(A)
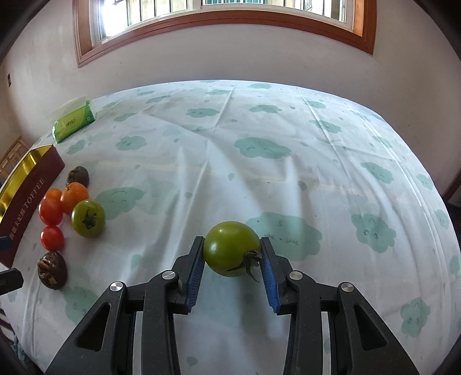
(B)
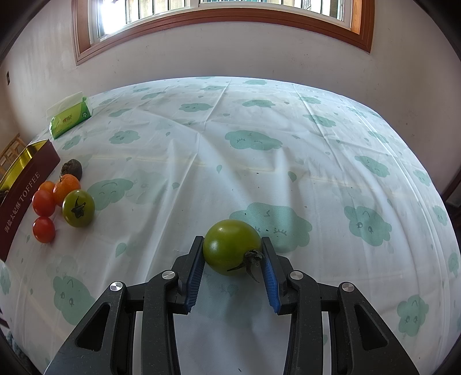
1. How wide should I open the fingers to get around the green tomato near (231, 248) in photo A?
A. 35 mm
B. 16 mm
A. 35 mm
